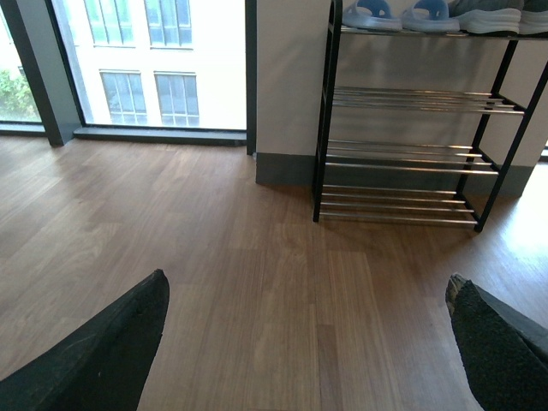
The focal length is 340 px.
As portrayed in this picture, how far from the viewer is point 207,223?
101.2 cm

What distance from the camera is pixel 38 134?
1.63 meters

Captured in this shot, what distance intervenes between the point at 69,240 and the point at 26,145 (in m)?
0.89

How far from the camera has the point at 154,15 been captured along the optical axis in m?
1.43

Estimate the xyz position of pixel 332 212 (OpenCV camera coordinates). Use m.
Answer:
(0.184, 0.009, 1.065)

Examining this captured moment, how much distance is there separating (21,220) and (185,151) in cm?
64.3

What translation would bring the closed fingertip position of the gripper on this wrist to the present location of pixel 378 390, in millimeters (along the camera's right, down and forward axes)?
(176, 295, 494)

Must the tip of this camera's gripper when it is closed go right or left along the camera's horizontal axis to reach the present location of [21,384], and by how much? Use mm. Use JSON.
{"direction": "left", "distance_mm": 53}

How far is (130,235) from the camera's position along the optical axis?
960 millimetres

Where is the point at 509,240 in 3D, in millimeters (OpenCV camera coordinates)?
(658, 85, 946)

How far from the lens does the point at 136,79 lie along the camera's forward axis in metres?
1.58

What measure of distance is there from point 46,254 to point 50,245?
0.04 m

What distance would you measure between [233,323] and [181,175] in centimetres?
72.4

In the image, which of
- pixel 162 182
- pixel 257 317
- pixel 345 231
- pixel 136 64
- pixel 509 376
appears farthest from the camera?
pixel 136 64

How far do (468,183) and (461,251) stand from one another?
38.7 cm

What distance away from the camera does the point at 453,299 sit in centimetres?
9.5

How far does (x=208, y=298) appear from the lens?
766 millimetres

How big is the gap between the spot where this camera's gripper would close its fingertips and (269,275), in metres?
0.74

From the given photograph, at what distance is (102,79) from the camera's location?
158.5 centimetres

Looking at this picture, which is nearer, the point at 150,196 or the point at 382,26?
the point at 382,26

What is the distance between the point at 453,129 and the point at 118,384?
1249 mm

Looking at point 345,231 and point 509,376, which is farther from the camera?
point 345,231

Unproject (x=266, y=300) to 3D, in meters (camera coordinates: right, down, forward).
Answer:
(-0.015, 0.201, 0.762)

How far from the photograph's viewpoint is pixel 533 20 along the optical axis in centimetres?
73.9

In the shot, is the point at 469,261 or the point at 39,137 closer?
the point at 469,261

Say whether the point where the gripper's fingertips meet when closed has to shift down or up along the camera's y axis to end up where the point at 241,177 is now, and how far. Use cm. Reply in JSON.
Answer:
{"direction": "up", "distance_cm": 14.0}

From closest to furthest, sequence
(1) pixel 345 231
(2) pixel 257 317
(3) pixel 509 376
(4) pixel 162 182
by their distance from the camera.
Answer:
(3) pixel 509 376 < (2) pixel 257 317 < (1) pixel 345 231 < (4) pixel 162 182
